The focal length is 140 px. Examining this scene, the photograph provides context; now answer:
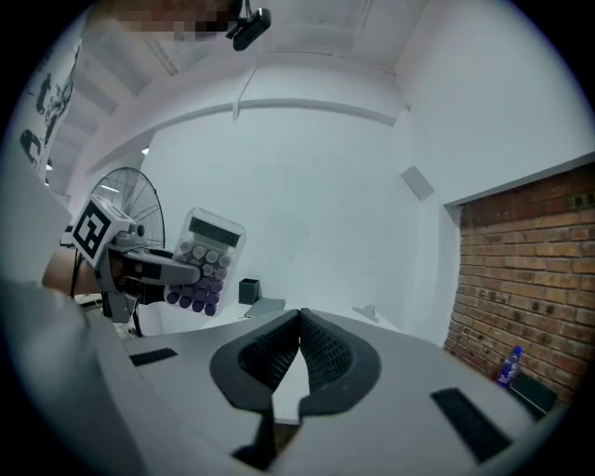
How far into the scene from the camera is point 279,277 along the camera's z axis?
82.2cm

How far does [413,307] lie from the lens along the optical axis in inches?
30.61

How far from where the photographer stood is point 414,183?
2.614ft

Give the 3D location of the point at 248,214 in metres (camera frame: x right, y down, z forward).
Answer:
(-0.316, -0.147, 0.851)

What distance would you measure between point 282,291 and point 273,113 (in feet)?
4.372

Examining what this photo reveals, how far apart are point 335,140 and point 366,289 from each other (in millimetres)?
1044

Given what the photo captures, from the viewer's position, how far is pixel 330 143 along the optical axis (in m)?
0.881

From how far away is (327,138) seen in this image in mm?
884

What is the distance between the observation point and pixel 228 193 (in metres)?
0.865

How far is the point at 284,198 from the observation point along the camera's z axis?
854 millimetres

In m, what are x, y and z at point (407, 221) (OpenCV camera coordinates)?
(0.759, -0.111, 0.836)

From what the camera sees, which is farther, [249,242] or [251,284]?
[249,242]

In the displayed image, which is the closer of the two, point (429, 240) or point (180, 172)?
point (429, 240)

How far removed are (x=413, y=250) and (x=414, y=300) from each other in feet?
1.188

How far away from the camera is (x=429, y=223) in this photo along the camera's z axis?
0.753 metres

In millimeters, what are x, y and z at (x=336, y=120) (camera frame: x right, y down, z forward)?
(292, -922, 897)

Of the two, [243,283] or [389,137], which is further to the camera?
[389,137]

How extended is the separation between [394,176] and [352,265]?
72.1 centimetres

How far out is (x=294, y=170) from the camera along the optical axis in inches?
34.15

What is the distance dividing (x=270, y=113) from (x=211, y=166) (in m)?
0.633

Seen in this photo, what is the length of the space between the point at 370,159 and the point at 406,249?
0.683m
